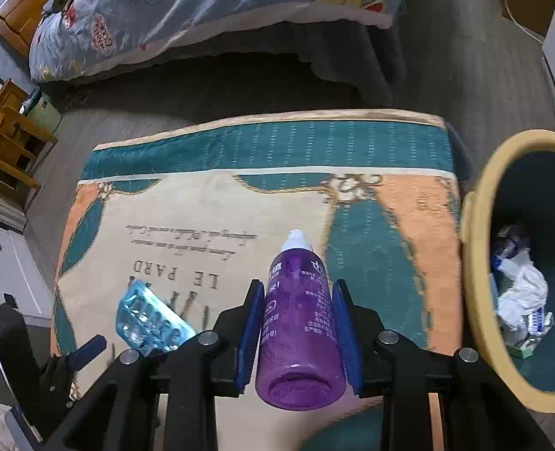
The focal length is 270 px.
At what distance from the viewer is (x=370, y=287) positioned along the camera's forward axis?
186 mm

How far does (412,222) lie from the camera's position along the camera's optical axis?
189mm

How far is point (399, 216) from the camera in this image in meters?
0.194

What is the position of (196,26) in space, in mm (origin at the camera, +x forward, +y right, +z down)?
(357, -152, -349)

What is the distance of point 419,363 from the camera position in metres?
0.060

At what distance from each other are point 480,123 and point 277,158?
0.507 m

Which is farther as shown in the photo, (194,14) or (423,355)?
(194,14)

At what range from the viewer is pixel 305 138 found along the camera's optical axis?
0.797ft

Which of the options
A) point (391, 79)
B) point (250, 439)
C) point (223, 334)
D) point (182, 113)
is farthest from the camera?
point (182, 113)

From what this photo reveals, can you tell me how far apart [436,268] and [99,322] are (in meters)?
0.356

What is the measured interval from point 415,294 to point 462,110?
0.521 m

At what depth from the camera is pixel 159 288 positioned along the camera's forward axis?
0.243 m

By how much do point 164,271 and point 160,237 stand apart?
0.123ft

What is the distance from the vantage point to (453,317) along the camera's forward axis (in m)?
0.157

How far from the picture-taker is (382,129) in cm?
22.1

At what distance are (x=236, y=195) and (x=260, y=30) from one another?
0.331 m

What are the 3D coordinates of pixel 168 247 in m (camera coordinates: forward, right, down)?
(0.253, -0.111, 0.022)

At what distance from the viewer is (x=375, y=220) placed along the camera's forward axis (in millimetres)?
200

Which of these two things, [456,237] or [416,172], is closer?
[456,237]

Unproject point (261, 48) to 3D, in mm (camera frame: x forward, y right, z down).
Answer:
(421, -37, -334)

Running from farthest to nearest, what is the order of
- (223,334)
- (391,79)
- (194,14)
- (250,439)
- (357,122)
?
(391,79) > (194,14) > (357,122) > (250,439) > (223,334)

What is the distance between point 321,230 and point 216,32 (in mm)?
398
